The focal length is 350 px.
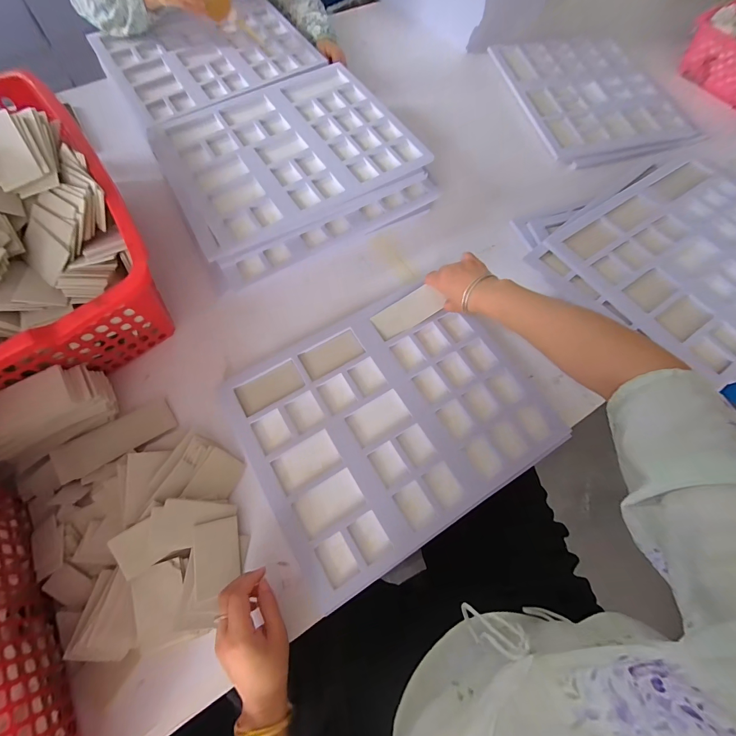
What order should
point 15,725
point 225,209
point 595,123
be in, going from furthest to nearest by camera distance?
point 595,123 > point 225,209 > point 15,725

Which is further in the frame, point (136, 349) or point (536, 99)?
point (536, 99)

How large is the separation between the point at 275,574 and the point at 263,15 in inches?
46.89

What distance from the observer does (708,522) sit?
0.216 m

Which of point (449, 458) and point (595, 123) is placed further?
point (595, 123)

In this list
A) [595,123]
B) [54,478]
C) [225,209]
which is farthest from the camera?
[595,123]

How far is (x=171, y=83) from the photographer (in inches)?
28.90

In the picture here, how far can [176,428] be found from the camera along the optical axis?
1.701 ft

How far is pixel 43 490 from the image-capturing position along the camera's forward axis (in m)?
0.477

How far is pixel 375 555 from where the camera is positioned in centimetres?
44.8

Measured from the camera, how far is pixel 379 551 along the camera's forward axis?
450mm

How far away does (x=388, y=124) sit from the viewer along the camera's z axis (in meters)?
0.685

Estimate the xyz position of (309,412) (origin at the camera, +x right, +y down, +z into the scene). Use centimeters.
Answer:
(-8.8, 6.7, 52.4)

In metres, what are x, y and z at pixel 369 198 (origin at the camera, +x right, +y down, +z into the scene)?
(0.004, -0.313, 0.640)

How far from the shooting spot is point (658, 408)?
273 mm

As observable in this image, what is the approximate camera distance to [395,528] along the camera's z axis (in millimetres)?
461

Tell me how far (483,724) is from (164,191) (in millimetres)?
809

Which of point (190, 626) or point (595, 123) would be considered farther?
point (595, 123)

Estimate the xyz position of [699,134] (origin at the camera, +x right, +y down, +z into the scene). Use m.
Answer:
(0.751, -0.528, 0.782)

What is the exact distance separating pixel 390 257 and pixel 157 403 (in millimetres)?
476

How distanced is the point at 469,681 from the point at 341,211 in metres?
0.671

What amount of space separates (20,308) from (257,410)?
0.317 m

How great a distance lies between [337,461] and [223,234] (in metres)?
0.417
